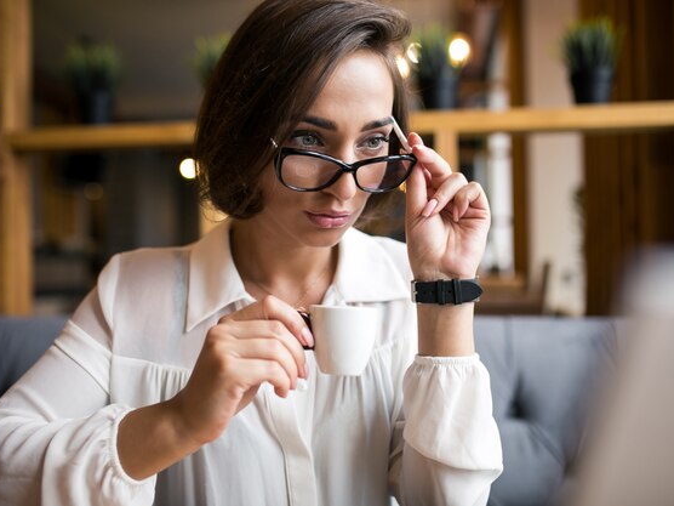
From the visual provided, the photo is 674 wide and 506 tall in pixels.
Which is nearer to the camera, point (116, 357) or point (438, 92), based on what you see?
point (116, 357)

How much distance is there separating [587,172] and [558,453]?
293 centimetres

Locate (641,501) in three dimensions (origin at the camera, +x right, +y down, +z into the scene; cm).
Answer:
(21, 17, 46)

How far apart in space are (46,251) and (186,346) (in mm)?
7069

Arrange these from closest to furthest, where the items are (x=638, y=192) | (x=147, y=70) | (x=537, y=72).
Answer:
(x=638, y=192) < (x=537, y=72) < (x=147, y=70)

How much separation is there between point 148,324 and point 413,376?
0.46 meters

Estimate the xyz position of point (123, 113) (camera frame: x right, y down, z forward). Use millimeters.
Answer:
(-3666, -2388, 11126)

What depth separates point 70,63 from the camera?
234 centimetres

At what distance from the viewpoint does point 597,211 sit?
3519 mm

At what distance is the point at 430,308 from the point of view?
95cm

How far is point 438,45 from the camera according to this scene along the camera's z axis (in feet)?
7.03

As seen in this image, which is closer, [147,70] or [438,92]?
[438,92]

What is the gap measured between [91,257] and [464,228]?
10.4 metres

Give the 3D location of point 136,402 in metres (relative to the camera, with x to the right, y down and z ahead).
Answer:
(-0.33, 0.25, 1.07)

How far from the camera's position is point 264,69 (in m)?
0.98

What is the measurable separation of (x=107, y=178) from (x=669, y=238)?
1148 cm

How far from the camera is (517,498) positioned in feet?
4.03

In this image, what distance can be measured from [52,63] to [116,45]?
1.24 metres

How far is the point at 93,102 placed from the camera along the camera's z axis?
7.30ft

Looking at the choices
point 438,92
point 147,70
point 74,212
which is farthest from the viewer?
point 74,212

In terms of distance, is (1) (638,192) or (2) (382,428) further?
(1) (638,192)

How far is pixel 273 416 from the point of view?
105cm

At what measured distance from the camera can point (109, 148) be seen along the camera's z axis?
209 cm
